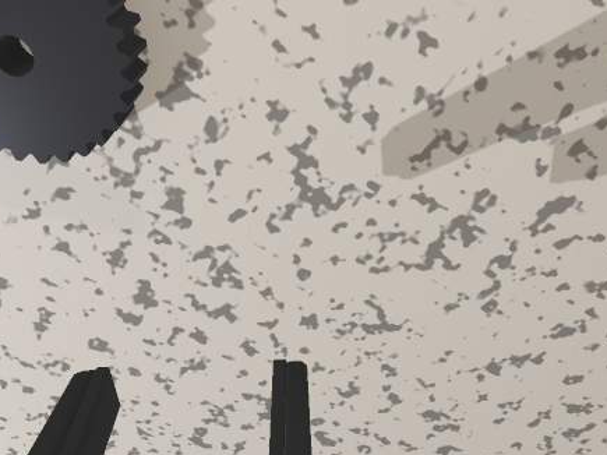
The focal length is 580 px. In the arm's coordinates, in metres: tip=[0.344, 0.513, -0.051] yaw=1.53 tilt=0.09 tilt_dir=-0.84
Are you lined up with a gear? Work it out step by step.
Gear: pixel (60, 81)
Where the gripper would land: (227, 260)
Offset right in the image ≈ -0.022 m
Offset up in the image ≈ 0.044 m
Image right, in the arm's axes = (cos(yaw), sin(yaw)) = (cos(1.53), sin(1.53)) = (0.041, 0.999)
Image up, in the arm's axes = (-sin(yaw), cos(yaw)) = (-0.999, 0.041)
Move = offset right × image right + offset up × image up = -0.022 × (0.041, 0.999) + 0.044 × (-0.999, 0.041) = (-0.045, -0.020) m
Target = tip + move = (0.344, 0.513) + (-0.045, -0.020) = (0.299, 0.493) m
Length of the move = √((-0.045)² + (-0.020)²) = 0.049 m
Lined up (within 0.02 m)? 0.049 ≥ 0.02, so no
